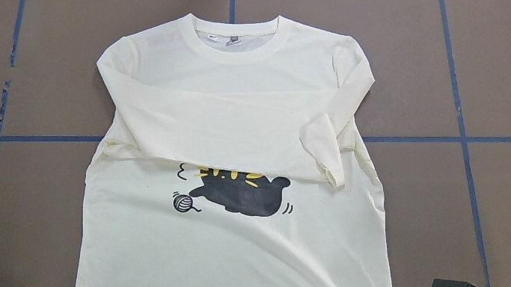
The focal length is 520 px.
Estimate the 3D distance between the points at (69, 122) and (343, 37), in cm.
51.7
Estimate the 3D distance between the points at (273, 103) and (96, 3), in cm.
39.7
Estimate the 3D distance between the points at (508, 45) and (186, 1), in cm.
61.0
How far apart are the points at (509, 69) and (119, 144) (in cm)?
71.1
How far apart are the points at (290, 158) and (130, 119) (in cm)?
27.6
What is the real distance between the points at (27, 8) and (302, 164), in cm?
60.2
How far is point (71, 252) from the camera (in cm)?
82.5
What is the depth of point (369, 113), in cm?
91.9
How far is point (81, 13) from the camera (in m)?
0.99
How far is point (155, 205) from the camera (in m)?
0.85
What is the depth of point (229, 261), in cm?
82.0
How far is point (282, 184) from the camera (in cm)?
86.7
